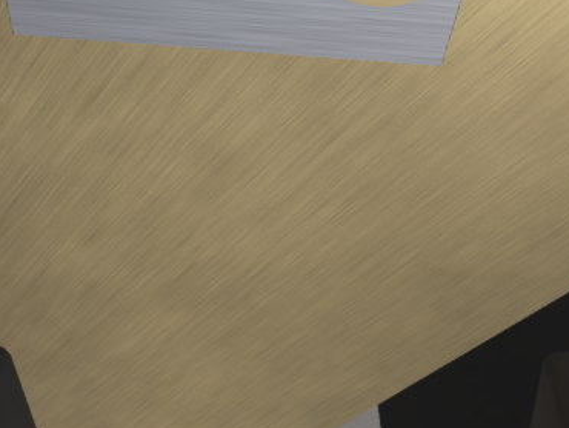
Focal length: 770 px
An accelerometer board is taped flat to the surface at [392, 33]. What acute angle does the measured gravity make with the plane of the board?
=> roughly 90°
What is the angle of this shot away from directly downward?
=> roughly 49°
